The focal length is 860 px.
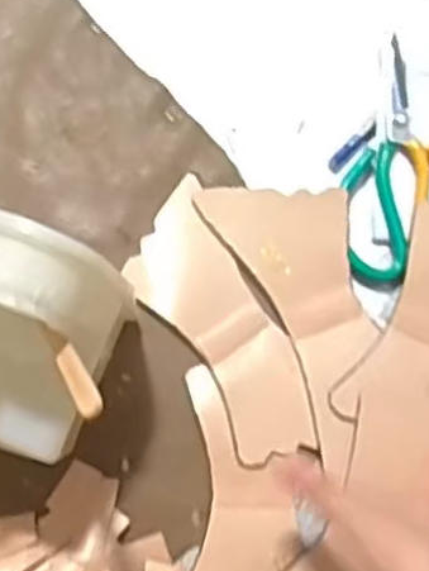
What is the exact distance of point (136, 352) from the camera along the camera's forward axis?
0.621 metres

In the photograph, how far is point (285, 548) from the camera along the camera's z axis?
1.956 ft

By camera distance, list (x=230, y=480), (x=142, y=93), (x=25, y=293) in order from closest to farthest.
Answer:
(x=25, y=293), (x=230, y=480), (x=142, y=93)

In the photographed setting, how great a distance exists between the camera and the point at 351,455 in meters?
0.605

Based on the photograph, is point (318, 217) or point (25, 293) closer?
point (25, 293)

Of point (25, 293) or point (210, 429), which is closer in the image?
point (25, 293)

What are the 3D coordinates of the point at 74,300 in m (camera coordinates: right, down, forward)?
(-0.074, 0.008, 0.447)

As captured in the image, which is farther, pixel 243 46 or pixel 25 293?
pixel 243 46

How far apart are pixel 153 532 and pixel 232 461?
0.237 feet

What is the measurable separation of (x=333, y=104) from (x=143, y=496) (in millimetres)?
328

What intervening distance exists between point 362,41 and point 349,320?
0.221 meters

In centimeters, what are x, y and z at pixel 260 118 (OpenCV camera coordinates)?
(3.5, -13.1, 67.2)

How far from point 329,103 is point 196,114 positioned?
0.104 meters

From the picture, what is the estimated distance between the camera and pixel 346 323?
0.639 meters

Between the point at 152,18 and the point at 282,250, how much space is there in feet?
0.714

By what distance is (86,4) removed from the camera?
0.675 metres

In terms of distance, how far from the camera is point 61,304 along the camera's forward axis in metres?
0.440

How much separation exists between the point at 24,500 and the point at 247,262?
23.1cm

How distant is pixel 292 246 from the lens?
63.2cm

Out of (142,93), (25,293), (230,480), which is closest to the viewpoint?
(25,293)

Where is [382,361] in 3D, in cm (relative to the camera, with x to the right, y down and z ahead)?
(11.8, 5.3, 62.9)

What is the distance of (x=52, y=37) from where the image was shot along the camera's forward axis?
667 millimetres

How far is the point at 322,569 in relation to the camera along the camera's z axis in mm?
590
